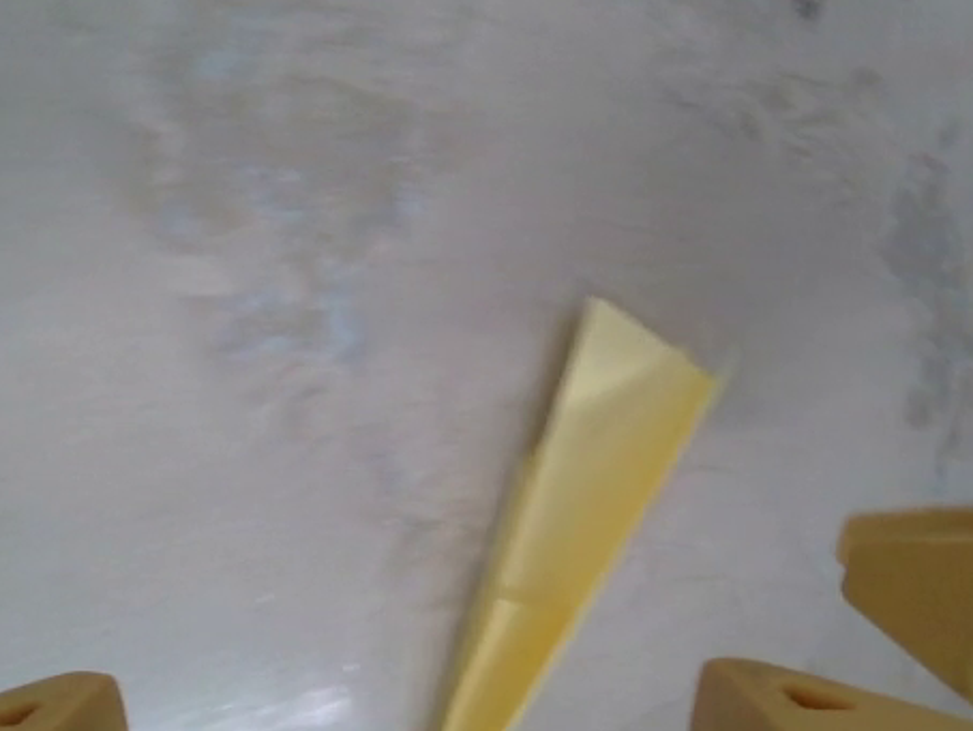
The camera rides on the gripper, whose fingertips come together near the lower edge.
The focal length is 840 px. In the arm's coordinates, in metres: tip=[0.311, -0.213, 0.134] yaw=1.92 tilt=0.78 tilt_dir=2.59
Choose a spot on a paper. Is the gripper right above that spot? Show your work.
Paper: pixel (633, 399)
Where the gripper would land: (77, 547)
Gap right in the image: about 0.194 m
Gap up in the image: about 0.033 m
Image right, in the arm's axes = (cos(yaw), sin(yaw)) = (cos(1.92), sin(1.92)) = (-0.342, 0.940)
Image up, in the arm's axes = (-sin(yaw), cos(yaw)) = (-0.940, -0.342)
Move = gap right * image right + gap up * image up = 0.194 * (-0.342, 0.940) + 0.033 * (-0.940, -0.342) = (-0.097, 0.171) m
Goal = tip + move = (0.311, -0.213) + (-0.097, 0.171) = (0.214, -0.042) m
Distance to move = sqrt((-0.097)^2 + 0.171^2) = 0.197 m
Lined up (within 0.02 m)? 0.197 >= 0.02, so no
